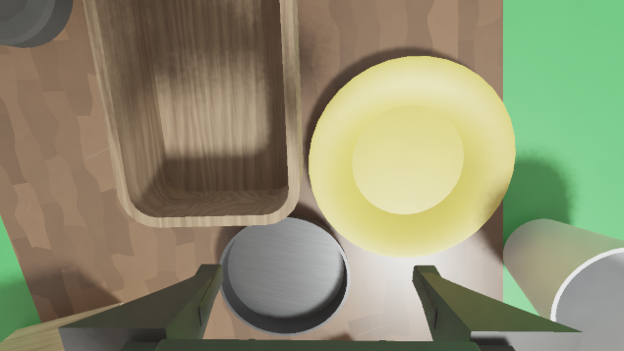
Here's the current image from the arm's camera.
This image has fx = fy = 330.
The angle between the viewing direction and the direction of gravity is 14 deg.
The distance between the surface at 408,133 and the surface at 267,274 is 17.2 centimeters.
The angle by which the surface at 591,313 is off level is 80 deg.
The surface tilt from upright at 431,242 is 78 deg.
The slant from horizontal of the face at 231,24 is 0 deg.
